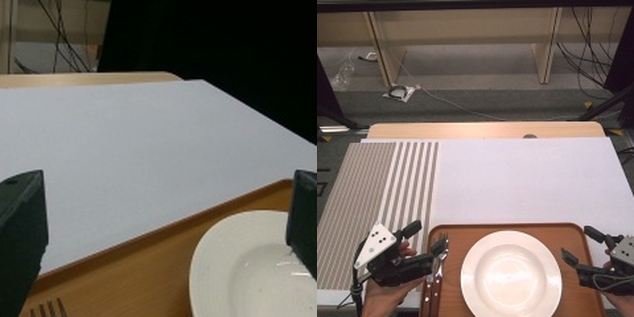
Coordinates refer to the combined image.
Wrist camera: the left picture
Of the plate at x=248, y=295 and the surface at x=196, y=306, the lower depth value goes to the surface at x=196, y=306.
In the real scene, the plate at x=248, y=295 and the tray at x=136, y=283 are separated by eighty-two millimetres, point to point.
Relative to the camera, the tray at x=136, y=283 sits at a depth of two hundred fifty millimetres.
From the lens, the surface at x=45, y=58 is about one thousand nine hundred eight millimetres away.
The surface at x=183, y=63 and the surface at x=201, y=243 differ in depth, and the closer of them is the surface at x=201, y=243.
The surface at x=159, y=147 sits four hundred forty-one millimetres from the camera.
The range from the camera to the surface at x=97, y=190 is three hundred thirty-four millimetres.
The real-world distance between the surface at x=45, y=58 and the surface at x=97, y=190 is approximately one thousand seven hundred sixty-nine millimetres.
